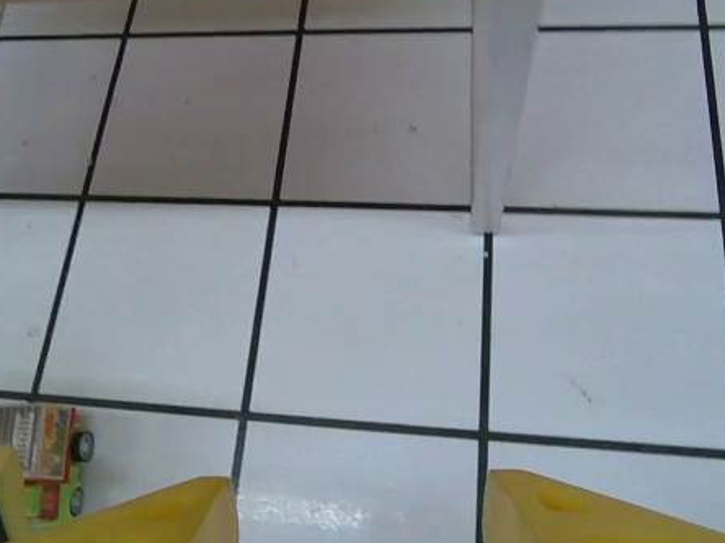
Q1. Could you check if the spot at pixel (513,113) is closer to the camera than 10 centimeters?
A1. no

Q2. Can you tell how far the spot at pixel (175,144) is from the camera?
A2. About 32.5 centimeters.

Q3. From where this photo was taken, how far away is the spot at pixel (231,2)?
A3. Around 35.3 centimeters.

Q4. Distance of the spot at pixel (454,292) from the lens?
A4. Roughly 28.2 centimeters.

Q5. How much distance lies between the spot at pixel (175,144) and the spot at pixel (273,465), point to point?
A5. Roughly 16.7 centimeters.

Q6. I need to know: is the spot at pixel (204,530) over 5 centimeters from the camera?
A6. yes

